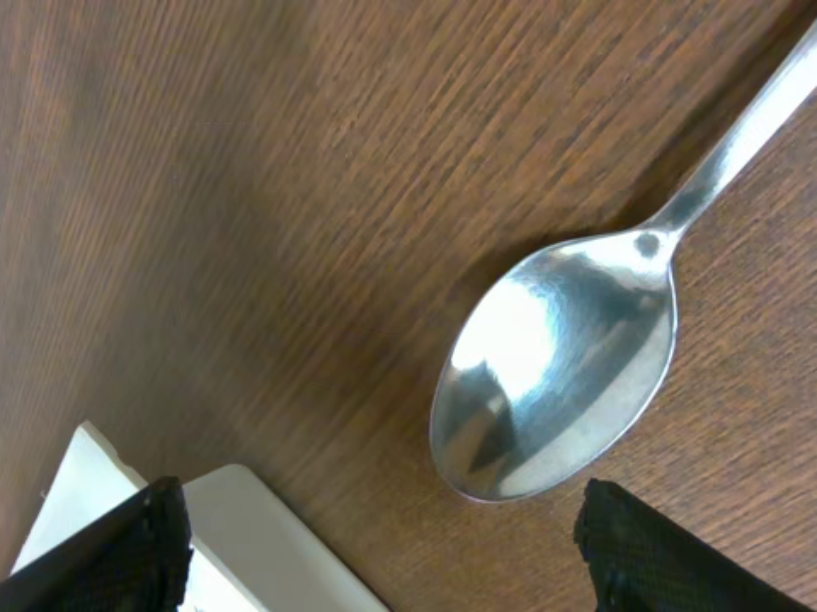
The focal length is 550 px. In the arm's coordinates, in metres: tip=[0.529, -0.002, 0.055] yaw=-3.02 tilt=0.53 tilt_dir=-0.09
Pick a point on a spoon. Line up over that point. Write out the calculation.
Spoon: at (559, 362)
Spot straight below the gripper: (461, 416)
Offset right in the image ≈ 0.018 m
Offset up in the image ≈ 0.015 m
Image right, in the arm's axes = (cos(yaw), sin(yaw)) = (cos(-3.02), sin(-3.02)) = (-0.993, -0.121)
Image up, in the arm's axes = (-sin(yaw), cos(yaw)) = (0.121, -0.993)
Move = offset right × image right + offset up × image up = 0.018 × (-0.993, -0.121) + 0.015 × (0.121, -0.993) = (-0.016, -0.017) m
Target = tip + move = (0.529, -0.002) + (-0.016, -0.017) = (0.513, -0.019) m
Distance to move = √((-0.016)² + (-0.017)²) = 0.023 m
Lined up to begin with (within 0.02 m)? 0.023 ≥ 0.02, so no
